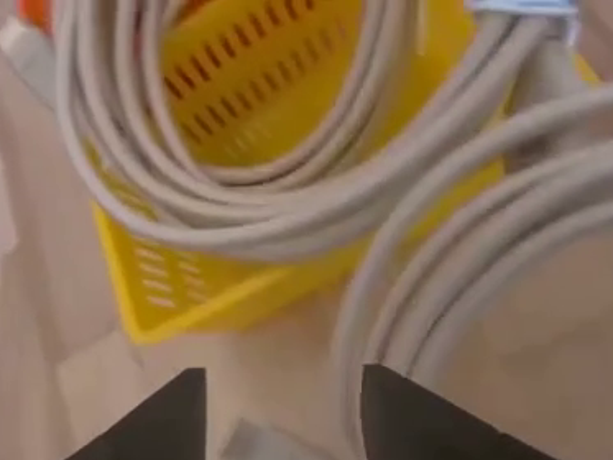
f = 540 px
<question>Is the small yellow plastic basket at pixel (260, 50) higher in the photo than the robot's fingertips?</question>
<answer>yes</answer>
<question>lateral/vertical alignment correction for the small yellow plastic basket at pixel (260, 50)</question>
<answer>left: 0.3 cm / up: 7.3 cm</answer>
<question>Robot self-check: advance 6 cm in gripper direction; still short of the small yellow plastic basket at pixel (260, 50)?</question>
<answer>yes</answer>
